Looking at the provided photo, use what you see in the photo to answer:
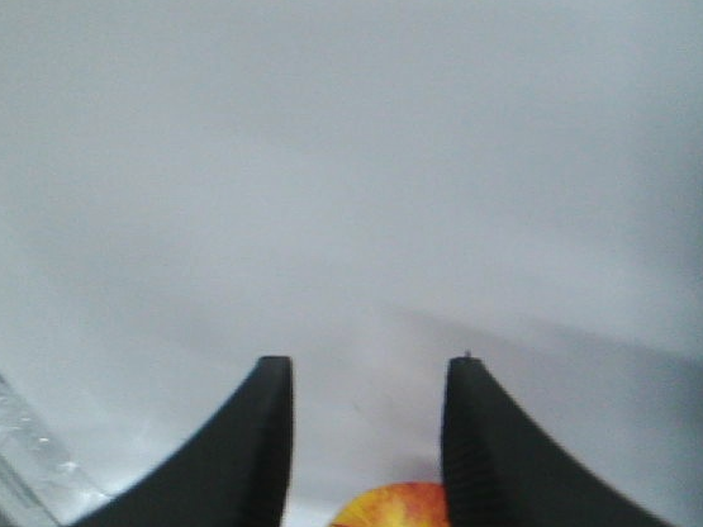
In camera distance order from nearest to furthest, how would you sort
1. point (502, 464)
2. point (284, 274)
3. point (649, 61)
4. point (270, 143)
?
point (502, 464) → point (649, 61) → point (270, 143) → point (284, 274)

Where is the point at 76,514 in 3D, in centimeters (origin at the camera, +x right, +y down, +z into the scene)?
(-12.1, 11.1, 28.7)

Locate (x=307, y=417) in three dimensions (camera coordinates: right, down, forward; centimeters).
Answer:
(-1.6, 5.6, 23.3)

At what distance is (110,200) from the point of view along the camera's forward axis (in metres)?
0.20

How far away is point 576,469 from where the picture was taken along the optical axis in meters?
0.08

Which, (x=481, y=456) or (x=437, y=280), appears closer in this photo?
(x=481, y=456)

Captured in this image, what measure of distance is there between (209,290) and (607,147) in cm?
13.2

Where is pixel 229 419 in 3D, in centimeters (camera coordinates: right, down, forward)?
(-1.7, 2.3, 9.2)

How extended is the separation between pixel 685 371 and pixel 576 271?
0.05 metres

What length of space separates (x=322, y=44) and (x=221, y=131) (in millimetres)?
43

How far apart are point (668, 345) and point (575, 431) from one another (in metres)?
0.04

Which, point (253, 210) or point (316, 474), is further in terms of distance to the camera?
point (316, 474)

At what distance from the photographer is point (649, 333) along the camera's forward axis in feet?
0.59

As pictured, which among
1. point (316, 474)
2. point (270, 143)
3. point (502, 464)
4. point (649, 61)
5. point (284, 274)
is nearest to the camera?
point (502, 464)

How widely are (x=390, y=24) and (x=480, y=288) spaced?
8.3cm

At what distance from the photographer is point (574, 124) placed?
146 mm

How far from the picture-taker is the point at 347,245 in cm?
19.2

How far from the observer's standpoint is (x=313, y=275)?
201mm

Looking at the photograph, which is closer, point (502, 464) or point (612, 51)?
point (502, 464)

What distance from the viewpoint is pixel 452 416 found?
0.350ft

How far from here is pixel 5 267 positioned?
0.24 metres

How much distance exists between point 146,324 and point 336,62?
0.414ft

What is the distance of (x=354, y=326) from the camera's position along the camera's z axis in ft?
0.68
